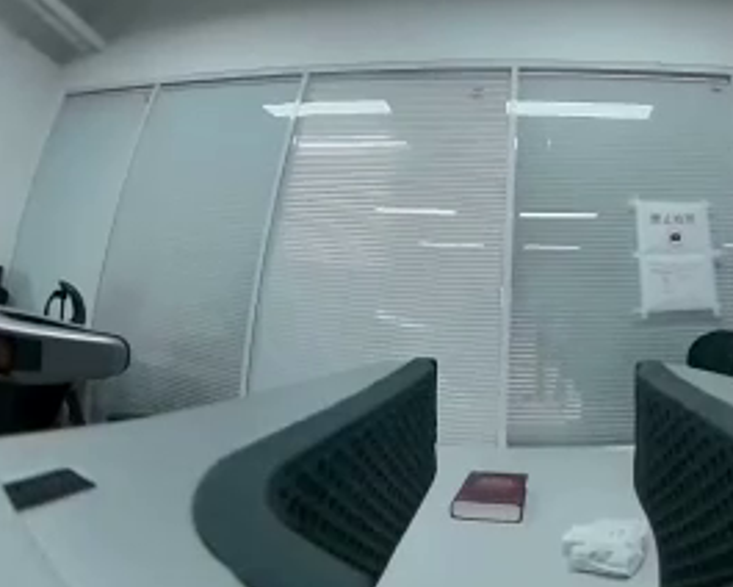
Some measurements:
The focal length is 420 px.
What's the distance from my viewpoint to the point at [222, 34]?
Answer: Estimated at 2.333 meters.
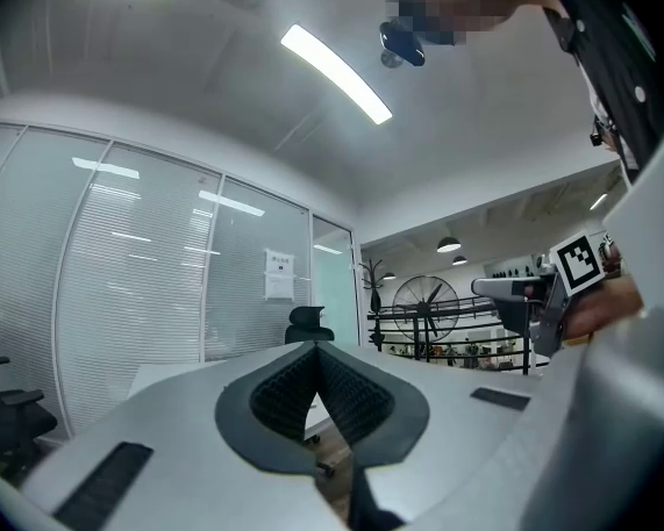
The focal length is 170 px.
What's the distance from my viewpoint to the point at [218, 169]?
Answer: Estimated at 1.284 meters.
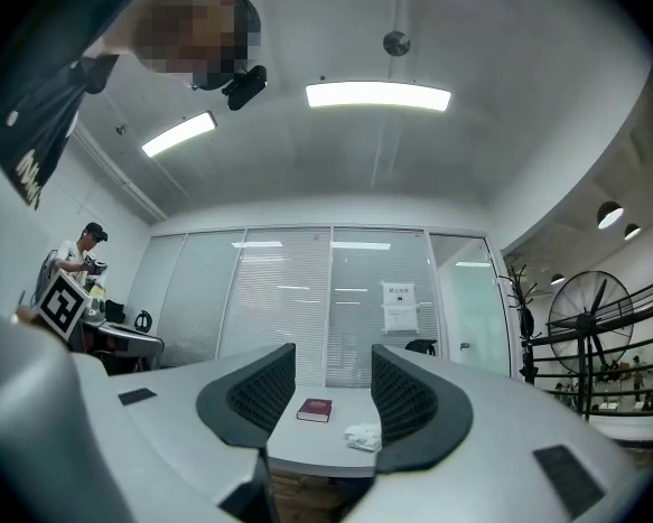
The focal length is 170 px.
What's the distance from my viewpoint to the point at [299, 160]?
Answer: Estimated at 2.362 meters.
